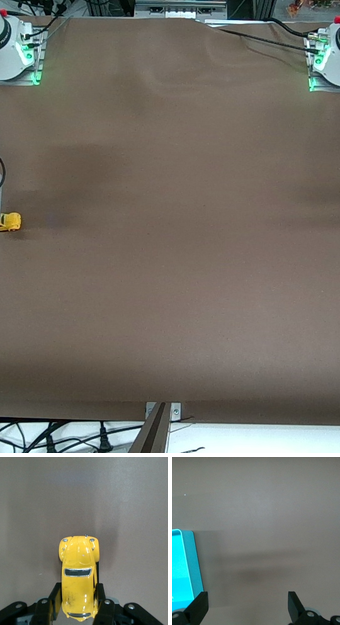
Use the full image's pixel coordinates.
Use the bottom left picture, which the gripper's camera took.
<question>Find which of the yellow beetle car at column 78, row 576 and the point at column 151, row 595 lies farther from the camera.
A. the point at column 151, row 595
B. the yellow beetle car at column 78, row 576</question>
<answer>A</answer>
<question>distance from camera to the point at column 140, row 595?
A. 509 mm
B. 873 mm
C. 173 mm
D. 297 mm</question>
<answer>C</answer>
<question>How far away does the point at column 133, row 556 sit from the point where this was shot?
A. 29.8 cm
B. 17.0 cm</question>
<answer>B</answer>
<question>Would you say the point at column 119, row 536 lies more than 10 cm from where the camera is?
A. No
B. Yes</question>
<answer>B</answer>
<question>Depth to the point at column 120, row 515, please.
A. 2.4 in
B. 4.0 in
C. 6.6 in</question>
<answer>C</answer>
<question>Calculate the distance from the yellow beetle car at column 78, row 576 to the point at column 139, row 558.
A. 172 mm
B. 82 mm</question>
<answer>B</answer>
